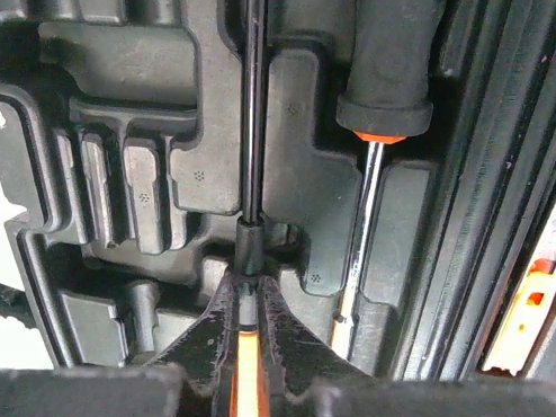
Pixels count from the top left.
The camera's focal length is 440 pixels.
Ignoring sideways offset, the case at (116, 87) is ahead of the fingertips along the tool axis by 5 centimeters.
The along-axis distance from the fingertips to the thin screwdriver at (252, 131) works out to 2 centimeters.
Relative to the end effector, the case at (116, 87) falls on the left.
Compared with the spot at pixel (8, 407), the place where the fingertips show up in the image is higher.
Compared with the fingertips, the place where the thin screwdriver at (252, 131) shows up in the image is higher.
